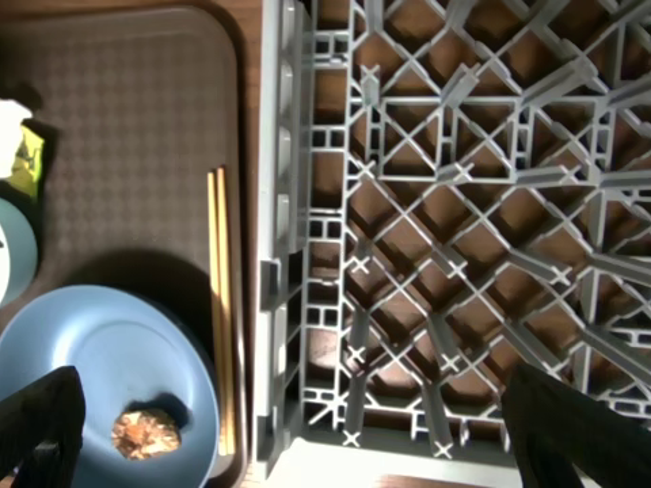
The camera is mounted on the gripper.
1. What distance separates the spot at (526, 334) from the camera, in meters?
0.311 m
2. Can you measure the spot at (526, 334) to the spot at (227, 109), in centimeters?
27.6 cm
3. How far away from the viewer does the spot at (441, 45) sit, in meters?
0.314 m
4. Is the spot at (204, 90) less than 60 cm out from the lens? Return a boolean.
True
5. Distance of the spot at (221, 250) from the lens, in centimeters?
35.0 cm
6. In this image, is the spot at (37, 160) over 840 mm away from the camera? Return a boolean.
False
